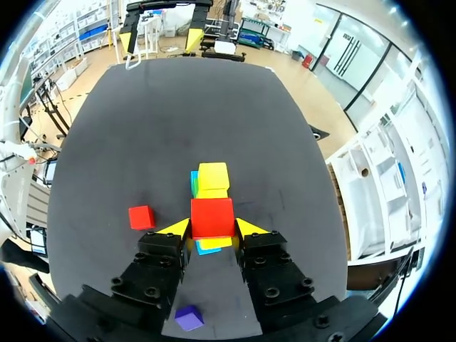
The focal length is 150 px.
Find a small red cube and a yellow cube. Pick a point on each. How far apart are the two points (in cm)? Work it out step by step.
Small red cube: at (141, 220), depth ≈ 17.6 cm
Yellow cube: at (212, 174), depth ≈ 16.1 cm
Offset in the image plane ≈ 11.8 cm
Depth offset = 17.6 - 16.1 = 1.5 cm
Total distance = √(offset in the image plane² + depth offset²) = √(11.8² + 1.5²) = 11.9 cm
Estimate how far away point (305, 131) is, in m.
0.370
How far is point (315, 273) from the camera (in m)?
0.193
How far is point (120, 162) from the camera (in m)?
0.236
